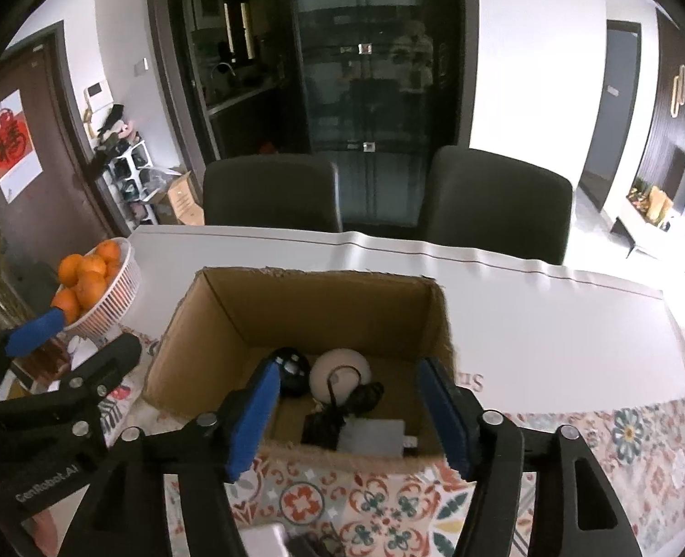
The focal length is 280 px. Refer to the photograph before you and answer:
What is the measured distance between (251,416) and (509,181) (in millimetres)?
672

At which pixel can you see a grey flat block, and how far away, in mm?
(372,435), 252 mm

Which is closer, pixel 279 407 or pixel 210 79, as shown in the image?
pixel 279 407

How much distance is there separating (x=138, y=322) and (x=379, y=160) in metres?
1.284

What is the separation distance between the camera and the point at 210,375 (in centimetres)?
27.2

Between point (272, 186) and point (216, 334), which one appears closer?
point (216, 334)

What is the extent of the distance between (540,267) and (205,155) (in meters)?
1.821

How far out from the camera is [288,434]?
27.8cm

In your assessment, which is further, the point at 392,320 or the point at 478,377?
the point at 478,377

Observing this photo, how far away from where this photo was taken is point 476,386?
0.304 meters

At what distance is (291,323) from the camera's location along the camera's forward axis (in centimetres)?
30.1

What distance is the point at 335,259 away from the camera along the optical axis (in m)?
0.481

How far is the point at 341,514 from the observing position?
0.712 feet

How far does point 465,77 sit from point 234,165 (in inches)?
37.17

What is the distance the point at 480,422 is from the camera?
0.231 ft

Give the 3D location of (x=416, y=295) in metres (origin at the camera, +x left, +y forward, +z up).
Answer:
(-0.066, 0.243, -0.015)

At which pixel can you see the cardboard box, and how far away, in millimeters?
(298,315), 290 millimeters

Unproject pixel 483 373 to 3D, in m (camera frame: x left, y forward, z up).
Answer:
(-0.182, 0.314, -0.121)

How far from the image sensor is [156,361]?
7.49 inches
